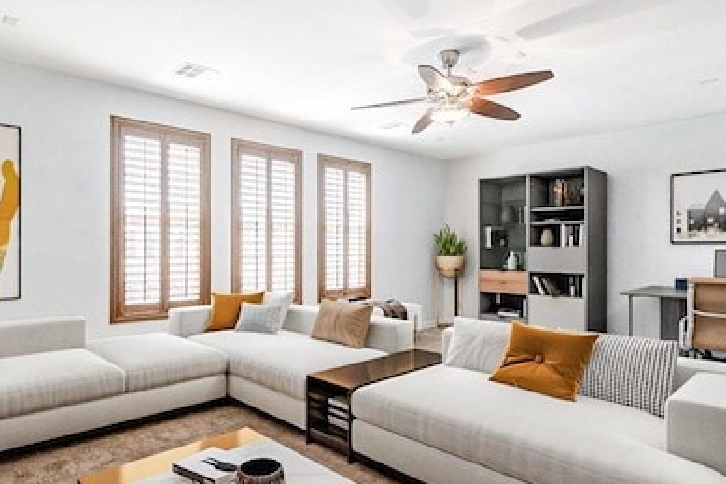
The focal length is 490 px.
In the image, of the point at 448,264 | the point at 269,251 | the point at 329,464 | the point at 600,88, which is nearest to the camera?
the point at 329,464

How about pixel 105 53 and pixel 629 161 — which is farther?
pixel 629 161

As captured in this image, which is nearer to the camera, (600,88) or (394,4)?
(394,4)

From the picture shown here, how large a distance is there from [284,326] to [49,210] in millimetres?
2331

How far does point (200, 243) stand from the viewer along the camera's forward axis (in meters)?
5.09

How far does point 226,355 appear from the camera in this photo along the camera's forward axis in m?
3.91

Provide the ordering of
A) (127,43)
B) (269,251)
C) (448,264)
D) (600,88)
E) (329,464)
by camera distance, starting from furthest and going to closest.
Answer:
(448,264)
(269,251)
(600,88)
(127,43)
(329,464)

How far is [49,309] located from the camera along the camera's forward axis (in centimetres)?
406

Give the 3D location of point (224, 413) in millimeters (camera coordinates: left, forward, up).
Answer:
(1070, 3669, -1316)

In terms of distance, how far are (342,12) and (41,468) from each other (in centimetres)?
326

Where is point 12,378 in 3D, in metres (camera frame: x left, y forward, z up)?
(2.18, 2.89, -0.84)

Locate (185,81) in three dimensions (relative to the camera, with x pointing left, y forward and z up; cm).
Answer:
(161, 438, 144)

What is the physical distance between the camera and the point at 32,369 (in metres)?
3.07

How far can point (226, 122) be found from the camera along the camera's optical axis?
5338 millimetres

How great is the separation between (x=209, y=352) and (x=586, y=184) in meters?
4.78

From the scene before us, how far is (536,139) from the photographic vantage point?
6836mm

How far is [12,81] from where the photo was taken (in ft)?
12.8

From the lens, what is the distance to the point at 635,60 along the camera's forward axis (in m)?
4.05

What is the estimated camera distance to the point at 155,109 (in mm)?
4766

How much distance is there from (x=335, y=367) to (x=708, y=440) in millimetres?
2127

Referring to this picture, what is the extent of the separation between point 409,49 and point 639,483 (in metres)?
3.03

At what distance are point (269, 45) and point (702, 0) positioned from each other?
2.76 meters
